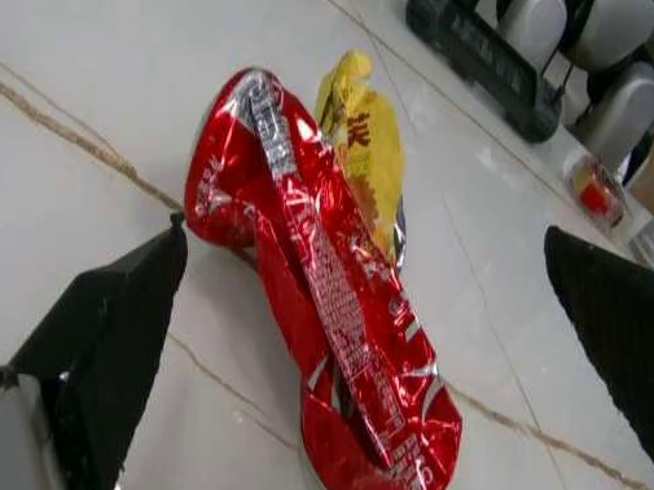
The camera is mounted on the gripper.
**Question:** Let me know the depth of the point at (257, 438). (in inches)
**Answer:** It's roughly 6 in from the lens.

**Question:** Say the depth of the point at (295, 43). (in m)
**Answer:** Roughly 0.33 m.

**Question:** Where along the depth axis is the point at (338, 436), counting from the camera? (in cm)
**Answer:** Approximately 14 cm.

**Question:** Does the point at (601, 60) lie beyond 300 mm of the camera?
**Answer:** Yes.

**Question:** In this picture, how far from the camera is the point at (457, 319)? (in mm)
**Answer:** About 250 mm.

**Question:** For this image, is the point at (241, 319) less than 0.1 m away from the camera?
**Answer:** No.

